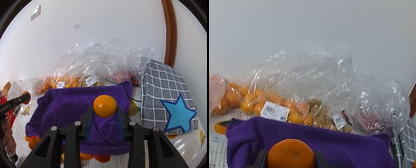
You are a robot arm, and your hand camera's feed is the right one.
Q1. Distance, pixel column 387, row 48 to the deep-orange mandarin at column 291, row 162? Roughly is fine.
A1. About 0.51 meters

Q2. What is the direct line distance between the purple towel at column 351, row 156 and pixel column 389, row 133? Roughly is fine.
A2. About 0.18 meters

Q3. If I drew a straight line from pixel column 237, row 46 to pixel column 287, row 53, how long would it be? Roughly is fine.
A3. About 0.13 meters

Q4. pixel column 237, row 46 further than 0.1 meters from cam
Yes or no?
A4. Yes

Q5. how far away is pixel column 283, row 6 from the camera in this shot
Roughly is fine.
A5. About 0.32 meters

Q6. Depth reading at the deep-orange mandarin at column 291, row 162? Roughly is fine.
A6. About 0.09 meters

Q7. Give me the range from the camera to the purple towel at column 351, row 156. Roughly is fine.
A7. About 0.28 meters

